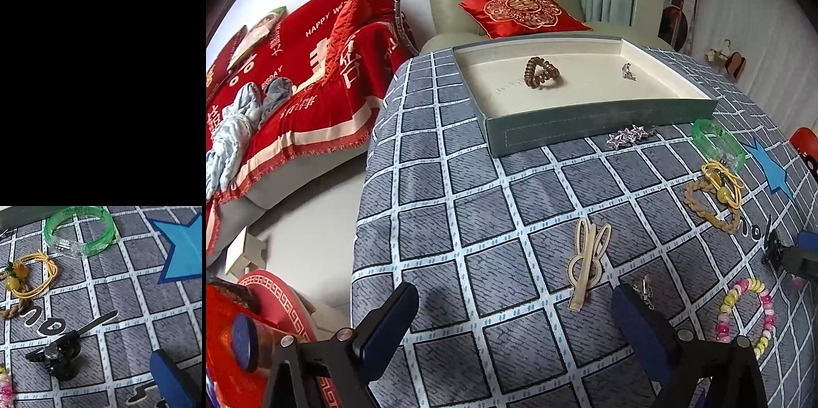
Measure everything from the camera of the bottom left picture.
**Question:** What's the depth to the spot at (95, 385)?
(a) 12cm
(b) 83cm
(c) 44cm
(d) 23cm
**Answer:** a

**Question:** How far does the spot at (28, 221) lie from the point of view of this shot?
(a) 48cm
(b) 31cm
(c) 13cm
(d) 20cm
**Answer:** d

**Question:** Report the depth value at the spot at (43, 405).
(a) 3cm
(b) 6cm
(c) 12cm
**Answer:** c

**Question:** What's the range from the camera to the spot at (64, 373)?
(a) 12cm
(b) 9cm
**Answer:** a

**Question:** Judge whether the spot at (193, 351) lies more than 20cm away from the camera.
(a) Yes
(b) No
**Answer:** b

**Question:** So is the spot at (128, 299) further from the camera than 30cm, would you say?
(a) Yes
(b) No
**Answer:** b

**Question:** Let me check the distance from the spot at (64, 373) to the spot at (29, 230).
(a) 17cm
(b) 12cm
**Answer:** a

